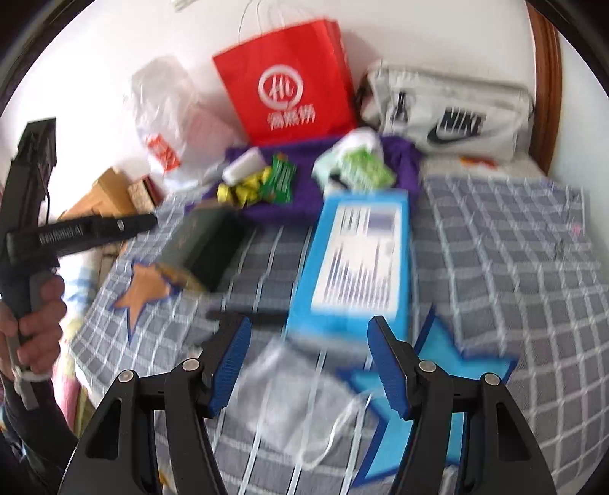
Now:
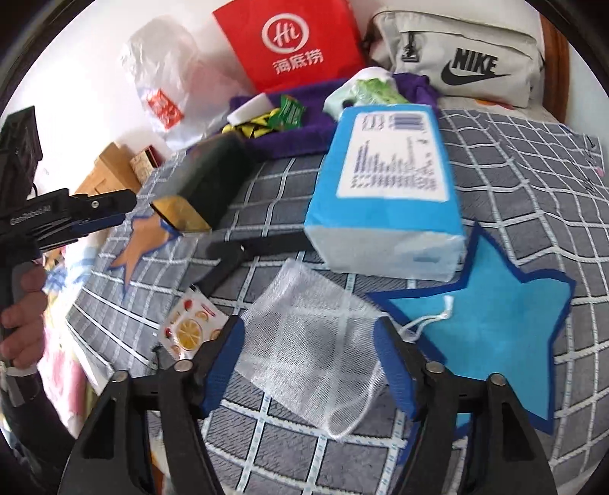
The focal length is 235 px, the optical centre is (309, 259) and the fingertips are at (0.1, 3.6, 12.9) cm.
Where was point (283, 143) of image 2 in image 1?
[273, 218]
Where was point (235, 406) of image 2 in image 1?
[234, 441]
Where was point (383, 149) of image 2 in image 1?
[353, 255]
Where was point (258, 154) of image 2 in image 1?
[250, 222]
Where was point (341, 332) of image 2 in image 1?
[312, 398]
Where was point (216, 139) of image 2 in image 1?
[212, 208]
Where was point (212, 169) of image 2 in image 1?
[209, 241]
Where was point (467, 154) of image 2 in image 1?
[438, 236]
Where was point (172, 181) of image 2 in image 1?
[174, 247]
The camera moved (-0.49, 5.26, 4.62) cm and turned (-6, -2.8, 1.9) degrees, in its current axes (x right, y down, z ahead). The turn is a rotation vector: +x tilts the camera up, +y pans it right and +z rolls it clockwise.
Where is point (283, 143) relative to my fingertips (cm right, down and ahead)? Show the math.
Match in image 1: (273, 218)
Lens distortion: too large to triangulate
Depth by eye ≈ 25.9 cm
Right of the camera ≈ -3.1 cm
Down from the camera ≈ -14.0 cm
Offset = (right, down, depth) − fingertips = (-3.1, -14.0, 25.9) − (0.1, 3.6, 12.9) = (-3.2, -17.6, 13.0) cm
Would closing now pinch that exact spot? no
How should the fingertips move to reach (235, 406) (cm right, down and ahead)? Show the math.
Match in image 1: (234, 441)
Lens distortion: too large to triangulate
Depth by eye ≈ 13.8 cm
Right of the camera ≈ -5.2 cm
Down from the camera ≈ 10.5 cm
Offset = (right, down, depth) − fingertips = (-5.2, 10.5, 13.8) − (0.1, 3.6, 12.9) = (-5.3, 6.9, 0.9) cm
Would closing now pinch that exact spot? no
